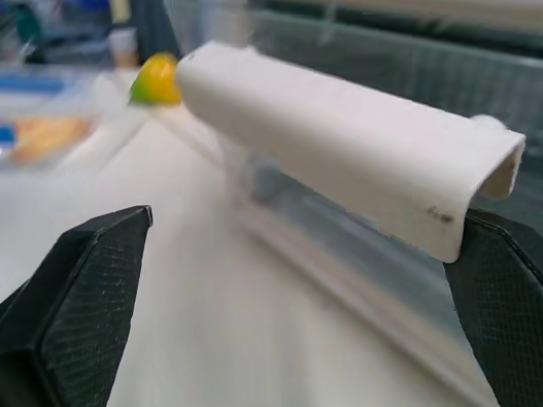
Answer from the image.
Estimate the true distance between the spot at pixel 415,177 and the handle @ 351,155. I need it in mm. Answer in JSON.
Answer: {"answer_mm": 20}
